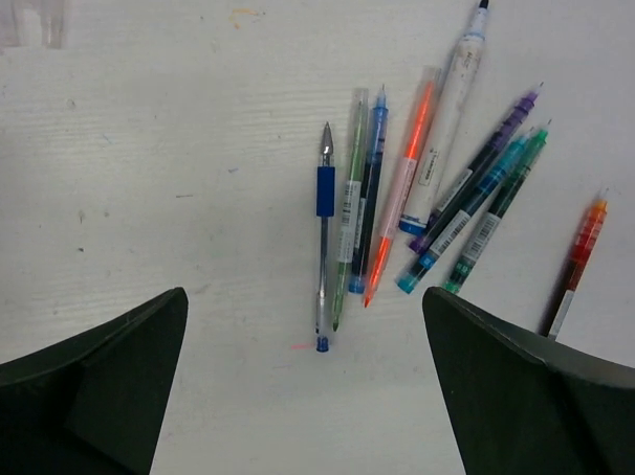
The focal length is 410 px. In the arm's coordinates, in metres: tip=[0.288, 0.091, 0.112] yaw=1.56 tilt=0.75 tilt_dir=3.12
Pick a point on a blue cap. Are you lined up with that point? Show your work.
Blue cap: at (322, 341)
Going straight down, the gripper lands at: (305, 238)
Gap right in the picture ≈ 0.011 m
Gap up in the picture ≈ -0.064 m
Picture right, in the arm's axes = (cos(yaw), sin(yaw)) = (cos(1.56), sin(1.56)) = (0.011, 1.000)
Picture up, in the arm's axes = (-sin(yaw), cos(yaw)) = (-1.000, 0.011)
Move = gap right × picture right + gap up × picture up = 0.011 × (0.011, 1.000) + (-0.064) × (-1.000, 0.011) = (0.064, 0.010) m
Target = tip + move = (0.288, 0.091) + (0.064, 0.010) = (0.352, 0.101) m
Length of the move = √(0.064² + 0.010²) = 0.065 m
Lined up (within 0.02 m)? 0.065 ≥ 0.02, so no
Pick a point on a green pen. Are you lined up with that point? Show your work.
Green pen: at (360, 109)
Going straight down, the gripper lands at: (305, 238)
Gap right in the picture ≈ 0.032 m
Gap up in the picture ≈ 0.076 m
Picture right, in the arm's axes = (cos(yaw), sin(yaw)) = (cos(1.56), sin(1.56)) = (0.011, 1.000)
Picture up, in the arm's axes = (-sin(yaw), cos(yaw)) = (-1.000, 0.011)
Move = gap right × picture right + gap up × picture up = 0.032 × (0.011, 1.000) + 0.076 × (-1.000, 0.011) = (-0.076, 0.033) m
Target = tip + move = (0.288, 0.091) + (-0.076, 0.033) = (0.212, 0.124) m
Length of the move = √((-0.076)² + 0.033²) = 0.083 m
Lined up (within 0.02 m)? 0.083 ≥ 0.02, so no
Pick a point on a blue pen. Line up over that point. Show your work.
Blue pen: at (415, 273)
Going straight down, the gripper lands at: (305, 238)
Gap right in the picture ≈ 0.066 m
Gap up in the picture ≈ -0.020 m
Picture right, in the arm's axes = (cos(yaw), sin(yaw)) = (cos(1.56), sin(1.56)) = (0.011, 1.000)
Picture up, in the arm's axes = (-sin(yaw), cos(yaw)) = (-1.000, 0.011)
Move = gap right × picture right + gap up × picture up = 0.066 × (0.011, 1.000) + (-0.020) × (-1.000, 0.011) = (0.021, 0.066) m
Target = tip + move = (0.288, 0.091) + (0.021, 0.066) = (0.309, 0.157) m
Length of the move = √(0.021² + 0.066²) = 0.069 m
Lined up before moving (within 0.02 m)? 0.069 ≥ 0.02, so no
